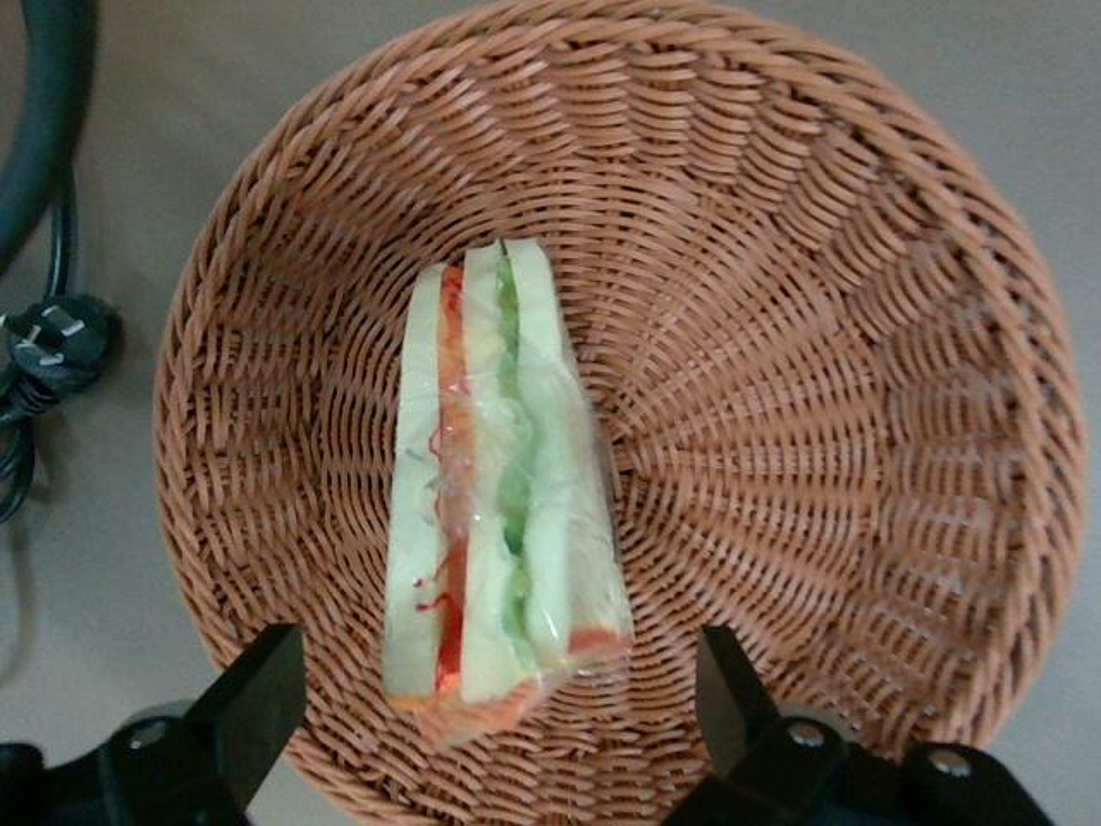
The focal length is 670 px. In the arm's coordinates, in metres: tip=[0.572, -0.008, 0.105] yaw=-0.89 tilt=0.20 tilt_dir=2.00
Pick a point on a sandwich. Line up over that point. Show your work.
Sandwich: pixel (494, 499)
Going straight down, the gripper lands at: (505, 635)
Error right in the picture ~ -0.003 m
Error up in the picture ~ 0.033 m
Picture right, in the arm's axes = (cos(yaw), sin(yaw)) = (cos(-0.89), sin(-0.89)) = (0.629, -0.777)
Picture up, in the arm's axes = (-sin(yaw), cos(yaw)) = (0.777, 0.629)
Move = error right * picture right + error up * picture up = -0.003 * (0.629, -0.777) + 0.033 * (0.777, 0.629) = (0.024, 0.023) m
New position = tip + move = (0.572, -0.008) + (0.024, 0.023) = (0.596, 0.015) m
Length of the move = sqrt(0.024**2 + 0.023**2) = 0.033 m
Lined up to begin with (within 0.02 m)? 0.033 >= 0.02, so no
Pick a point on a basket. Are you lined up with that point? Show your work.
Basket: pixel (828, 346)
Going straight down, the gripper lands at: (505, 635)
Error right in the picture ~ 0.092 m
Error up in the picture ~ 0.069 m
Picture right, in the arm's axes = (cos(yaw), sin(yaw)) = (cos(-0.89), sin(-0.89)) = (0.629, -0.777)
Picture up, in the arm's axes = (-sin(yaw), cos(yaw)) = (0.777, 0.629)
Move = error right * picture right + error up * picture up = 0.092 * (0.629, -0.777) + 0.069 * (0.777, 0.629) = (0.111, -0.028) m
New position = tip + move = (0.572, -0.008) + (0.111, -0.028) = (0.683, -0.036) m
Length of the move = sqrt(0.111**2 + (-0.028)**2) = 0.114 m
Lined up (within 0.02 m)? 0.114 >= 0.02, so no
